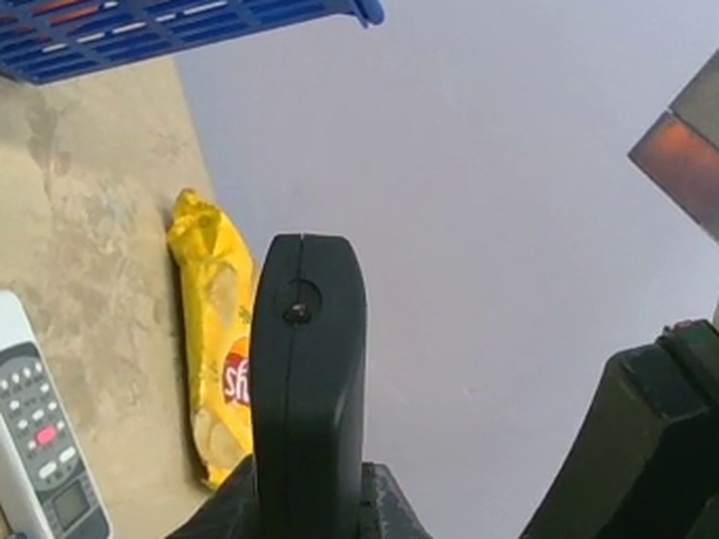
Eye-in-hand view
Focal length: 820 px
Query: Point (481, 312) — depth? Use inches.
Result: It's 30.3 in away.
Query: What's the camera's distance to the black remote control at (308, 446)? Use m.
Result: About 0.086 m from the camera.
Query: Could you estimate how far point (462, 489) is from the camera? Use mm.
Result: Its depth is about 768 mm.
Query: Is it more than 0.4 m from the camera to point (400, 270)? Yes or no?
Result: yes
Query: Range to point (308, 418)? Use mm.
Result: Around 85 mm.
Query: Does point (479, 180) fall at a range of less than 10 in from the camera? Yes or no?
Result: no
